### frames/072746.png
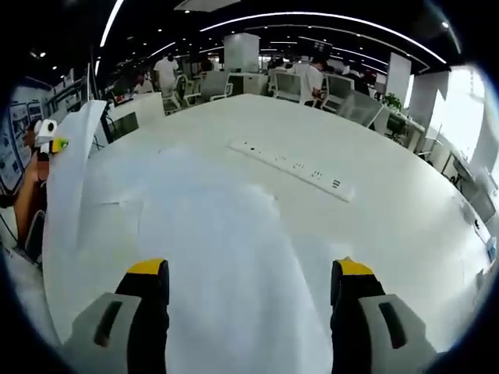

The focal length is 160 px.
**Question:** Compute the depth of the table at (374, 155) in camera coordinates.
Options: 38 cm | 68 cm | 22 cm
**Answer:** 38 cm

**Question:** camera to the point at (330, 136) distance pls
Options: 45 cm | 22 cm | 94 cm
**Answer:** 45 cm

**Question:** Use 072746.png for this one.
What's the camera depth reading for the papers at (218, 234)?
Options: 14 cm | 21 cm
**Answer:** 21 cm

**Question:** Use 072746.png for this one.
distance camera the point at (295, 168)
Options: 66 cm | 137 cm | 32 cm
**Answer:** 32 cm

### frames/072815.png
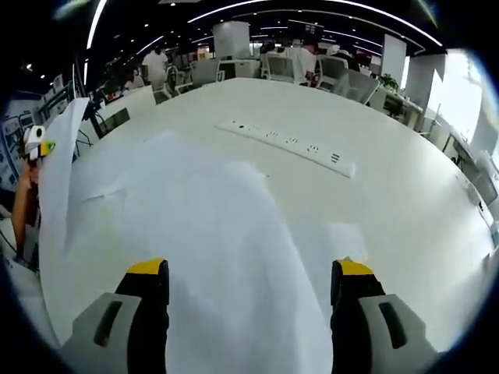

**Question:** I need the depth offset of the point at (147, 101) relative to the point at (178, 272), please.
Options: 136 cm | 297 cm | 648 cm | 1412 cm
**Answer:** 136 cm

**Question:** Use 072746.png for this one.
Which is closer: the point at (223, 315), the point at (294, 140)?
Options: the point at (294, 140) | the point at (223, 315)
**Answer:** the point at (223, 315)

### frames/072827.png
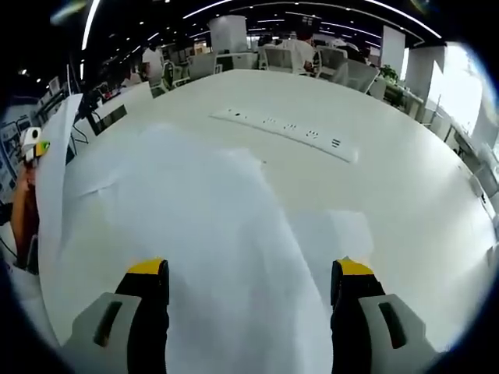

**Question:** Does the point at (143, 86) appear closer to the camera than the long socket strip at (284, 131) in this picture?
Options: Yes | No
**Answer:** No

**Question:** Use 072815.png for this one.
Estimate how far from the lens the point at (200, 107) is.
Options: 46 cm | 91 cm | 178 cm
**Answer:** 46 cm

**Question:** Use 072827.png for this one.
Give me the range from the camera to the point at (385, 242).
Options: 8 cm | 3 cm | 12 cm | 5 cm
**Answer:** 12 cm

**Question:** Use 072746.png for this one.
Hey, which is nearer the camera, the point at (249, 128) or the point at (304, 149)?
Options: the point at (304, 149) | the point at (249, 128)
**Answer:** the point at (304, 149)

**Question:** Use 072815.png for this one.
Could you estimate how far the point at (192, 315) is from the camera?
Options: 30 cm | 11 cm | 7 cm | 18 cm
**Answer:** 11 cm

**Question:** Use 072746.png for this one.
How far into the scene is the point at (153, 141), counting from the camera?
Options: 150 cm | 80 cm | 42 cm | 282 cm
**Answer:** 42 cm

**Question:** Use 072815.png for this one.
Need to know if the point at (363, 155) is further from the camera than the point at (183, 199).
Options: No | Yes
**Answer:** Yes

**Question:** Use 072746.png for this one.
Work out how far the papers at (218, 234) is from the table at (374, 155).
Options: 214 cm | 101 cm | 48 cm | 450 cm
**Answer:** 48 cm

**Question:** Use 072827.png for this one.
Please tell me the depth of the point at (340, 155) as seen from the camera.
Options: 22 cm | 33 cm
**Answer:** 22 cm

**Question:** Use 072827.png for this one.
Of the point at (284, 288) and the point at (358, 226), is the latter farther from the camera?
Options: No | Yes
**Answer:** Yes

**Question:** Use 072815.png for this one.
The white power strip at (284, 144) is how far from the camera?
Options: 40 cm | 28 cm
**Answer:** 28 cm

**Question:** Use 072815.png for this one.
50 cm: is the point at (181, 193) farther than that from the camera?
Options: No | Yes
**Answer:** No

